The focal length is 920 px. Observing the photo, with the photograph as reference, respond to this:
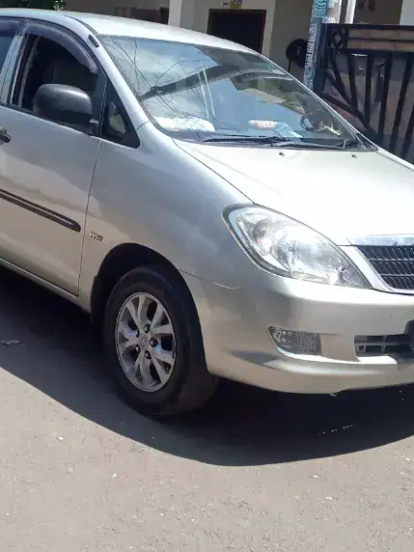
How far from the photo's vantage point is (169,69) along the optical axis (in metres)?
5.14

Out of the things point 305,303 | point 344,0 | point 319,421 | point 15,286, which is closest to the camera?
point 305,303

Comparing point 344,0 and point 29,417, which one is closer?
point 29,417

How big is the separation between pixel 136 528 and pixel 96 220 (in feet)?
5.60

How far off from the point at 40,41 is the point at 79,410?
2317 mm

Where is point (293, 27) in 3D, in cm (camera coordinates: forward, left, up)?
(1393, -133, 378)

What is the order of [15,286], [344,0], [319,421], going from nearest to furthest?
[319,421] < [15,286] < [344,0]

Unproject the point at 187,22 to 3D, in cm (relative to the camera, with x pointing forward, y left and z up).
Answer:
(1217, 25, 339)

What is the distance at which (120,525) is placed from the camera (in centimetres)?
353

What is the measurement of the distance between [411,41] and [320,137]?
7.69 feet

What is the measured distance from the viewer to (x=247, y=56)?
19.0ft

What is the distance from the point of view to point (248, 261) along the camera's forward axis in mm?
4005

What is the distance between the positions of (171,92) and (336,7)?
126 inches

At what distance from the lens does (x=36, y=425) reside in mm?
4304

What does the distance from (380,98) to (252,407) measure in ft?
12.0

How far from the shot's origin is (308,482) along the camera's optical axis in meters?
4.05

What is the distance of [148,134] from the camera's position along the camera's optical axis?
4569 millimetres

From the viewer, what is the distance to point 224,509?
12.3ft

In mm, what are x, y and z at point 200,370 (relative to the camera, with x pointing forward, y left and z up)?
(4253, 33, -424)

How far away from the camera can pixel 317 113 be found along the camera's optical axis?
5.58 metres

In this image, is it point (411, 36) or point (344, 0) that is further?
point (344, 0)

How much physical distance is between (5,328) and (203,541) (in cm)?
248

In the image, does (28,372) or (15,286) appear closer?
(28,372)
